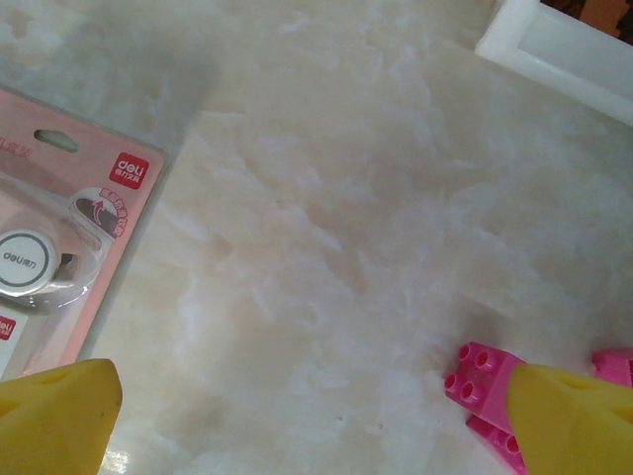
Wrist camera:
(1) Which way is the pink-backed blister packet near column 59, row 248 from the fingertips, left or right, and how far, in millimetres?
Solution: left by 104 millimetres
